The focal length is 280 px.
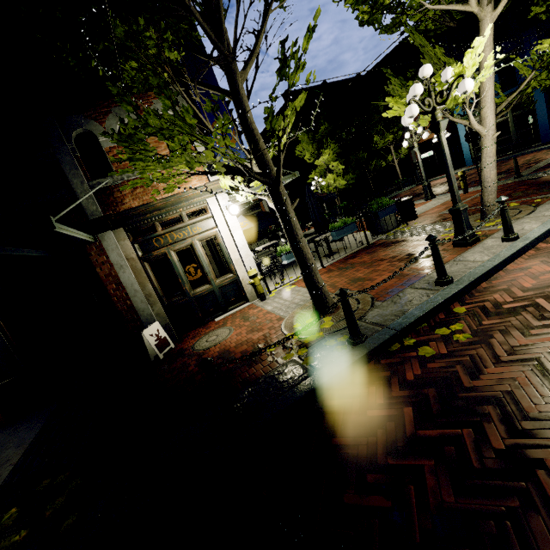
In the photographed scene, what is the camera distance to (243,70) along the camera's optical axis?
4598mm

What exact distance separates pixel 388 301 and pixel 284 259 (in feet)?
12.4

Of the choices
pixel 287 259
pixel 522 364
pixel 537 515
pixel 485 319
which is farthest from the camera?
pixel 287 259

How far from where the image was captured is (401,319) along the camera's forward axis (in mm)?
4078

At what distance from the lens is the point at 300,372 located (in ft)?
12.4

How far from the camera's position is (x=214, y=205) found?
7.57 meters

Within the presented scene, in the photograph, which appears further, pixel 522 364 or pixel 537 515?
pixel 522 364

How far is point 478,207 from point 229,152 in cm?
856

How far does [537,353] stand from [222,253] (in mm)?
6805

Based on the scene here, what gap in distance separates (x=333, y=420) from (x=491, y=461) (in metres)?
1.35

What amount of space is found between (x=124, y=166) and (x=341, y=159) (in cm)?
1973

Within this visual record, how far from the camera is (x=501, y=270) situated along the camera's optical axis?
4.68m

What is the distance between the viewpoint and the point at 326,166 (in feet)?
71.9

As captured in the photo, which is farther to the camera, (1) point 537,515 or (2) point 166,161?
(2) point 166,161

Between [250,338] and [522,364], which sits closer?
[522,364]

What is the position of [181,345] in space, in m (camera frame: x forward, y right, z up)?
(6.79, -2.30, -1.75)

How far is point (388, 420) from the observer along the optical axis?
8.87 ft

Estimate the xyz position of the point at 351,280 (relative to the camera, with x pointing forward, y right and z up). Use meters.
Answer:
(6.68, 1.87, -0.14)

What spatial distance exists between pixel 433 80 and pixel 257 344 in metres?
5.94

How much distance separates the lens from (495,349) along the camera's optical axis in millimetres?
3057

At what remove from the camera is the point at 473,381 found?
275 centimetres

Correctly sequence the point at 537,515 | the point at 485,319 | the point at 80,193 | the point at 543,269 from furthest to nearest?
the point at 80,193 > the point at 543,269 > the point at 485,319 > the point at 537,515

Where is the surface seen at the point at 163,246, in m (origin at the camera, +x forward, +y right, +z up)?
(7.31, -2.96, 0.77)
